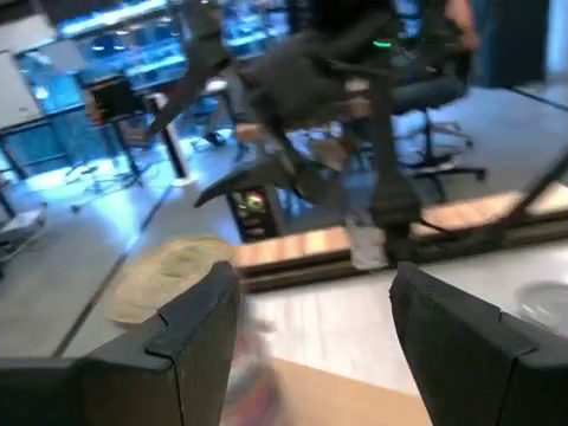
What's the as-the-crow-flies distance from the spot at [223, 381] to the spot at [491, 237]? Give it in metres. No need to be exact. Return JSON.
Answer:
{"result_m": 0.7}
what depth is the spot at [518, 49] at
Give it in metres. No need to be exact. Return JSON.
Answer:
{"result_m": 3.5}
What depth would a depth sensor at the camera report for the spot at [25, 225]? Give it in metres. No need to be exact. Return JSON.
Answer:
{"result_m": 3.5}
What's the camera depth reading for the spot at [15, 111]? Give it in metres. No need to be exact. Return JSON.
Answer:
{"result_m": 3.9}
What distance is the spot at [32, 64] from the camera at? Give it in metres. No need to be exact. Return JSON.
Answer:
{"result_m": 3.8}
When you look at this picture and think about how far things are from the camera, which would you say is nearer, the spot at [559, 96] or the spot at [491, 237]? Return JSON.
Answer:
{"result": "spot at [491, 237]"}
